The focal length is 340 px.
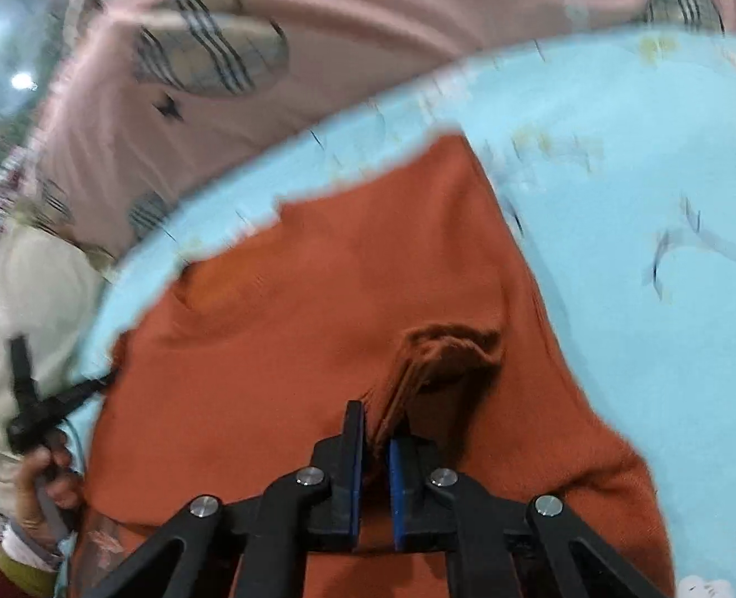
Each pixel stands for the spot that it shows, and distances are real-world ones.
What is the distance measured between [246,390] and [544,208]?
0.666 feet

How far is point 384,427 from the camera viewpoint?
10.0cm

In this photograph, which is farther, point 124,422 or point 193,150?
point 193,150

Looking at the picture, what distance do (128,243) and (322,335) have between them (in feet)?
1.815

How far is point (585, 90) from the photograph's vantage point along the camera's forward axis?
18.8 cm

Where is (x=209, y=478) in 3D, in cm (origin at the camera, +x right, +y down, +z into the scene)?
(-9.8, 10.8, 17.2)

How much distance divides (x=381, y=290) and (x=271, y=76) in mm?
297

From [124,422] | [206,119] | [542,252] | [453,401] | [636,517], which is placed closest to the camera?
[636,517]

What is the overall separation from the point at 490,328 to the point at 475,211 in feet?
0.207

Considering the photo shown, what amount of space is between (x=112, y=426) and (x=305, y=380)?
268 millimetres

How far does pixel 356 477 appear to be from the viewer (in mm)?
77

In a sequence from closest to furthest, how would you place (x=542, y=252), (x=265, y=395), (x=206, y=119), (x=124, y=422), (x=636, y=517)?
(x=636, y=517)
(x=542, y=252)
(x=265, y=395)
(x=124, y=422)
(x=206, y=119)

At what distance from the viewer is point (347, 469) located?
79mm

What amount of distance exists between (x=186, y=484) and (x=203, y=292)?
0.175m

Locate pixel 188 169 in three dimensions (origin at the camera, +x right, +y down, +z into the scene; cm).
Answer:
(-24.6, -18.3, 40.3)

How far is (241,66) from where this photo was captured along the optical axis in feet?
0.969

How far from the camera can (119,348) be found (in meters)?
0.322

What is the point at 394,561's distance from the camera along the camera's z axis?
0.335ft

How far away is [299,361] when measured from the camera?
190 millimetres

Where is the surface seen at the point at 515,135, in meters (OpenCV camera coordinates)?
(0.098, -0.112, 0.198)

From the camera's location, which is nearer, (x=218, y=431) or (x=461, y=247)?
(x=461, y=247)

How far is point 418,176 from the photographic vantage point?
190 millimetres
